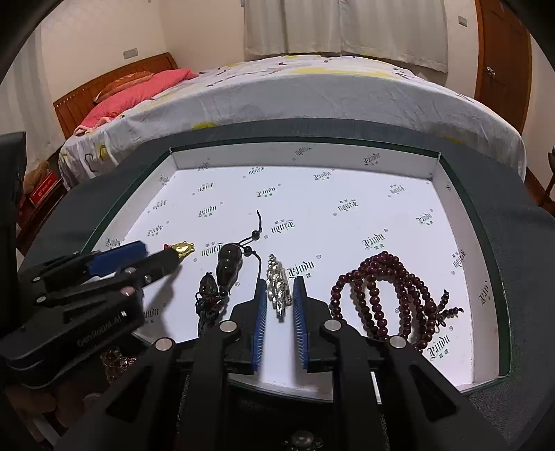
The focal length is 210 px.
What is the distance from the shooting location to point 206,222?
0.184m

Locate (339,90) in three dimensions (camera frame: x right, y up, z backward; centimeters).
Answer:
(11.5, 27.7, -33.6)

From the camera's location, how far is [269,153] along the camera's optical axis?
22.0 centimetres

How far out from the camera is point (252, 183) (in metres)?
0.213

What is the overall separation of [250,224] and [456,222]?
0.179 m

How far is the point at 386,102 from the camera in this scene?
31.8 cm

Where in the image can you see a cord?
[259,222]

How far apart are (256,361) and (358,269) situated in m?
0.089

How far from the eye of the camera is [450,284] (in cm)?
11.3

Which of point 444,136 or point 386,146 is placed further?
point 444,136

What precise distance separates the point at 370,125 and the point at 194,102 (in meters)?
0.414

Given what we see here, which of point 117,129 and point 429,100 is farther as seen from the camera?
point 117,129

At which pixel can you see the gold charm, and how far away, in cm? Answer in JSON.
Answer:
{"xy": [184, 248], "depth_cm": 16.1}

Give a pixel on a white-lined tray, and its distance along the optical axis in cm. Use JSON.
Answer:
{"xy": [461, 222], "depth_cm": 12.7}

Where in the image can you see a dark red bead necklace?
(385, 295)

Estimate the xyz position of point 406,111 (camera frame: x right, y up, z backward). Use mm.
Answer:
(248, 237, -313)

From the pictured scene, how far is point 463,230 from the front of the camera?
0.407ft

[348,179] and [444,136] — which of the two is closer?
[348,179]

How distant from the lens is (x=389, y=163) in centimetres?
19.1

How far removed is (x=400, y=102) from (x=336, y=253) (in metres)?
0.369

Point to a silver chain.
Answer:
[278, 288]

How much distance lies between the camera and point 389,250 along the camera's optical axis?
0.140 m
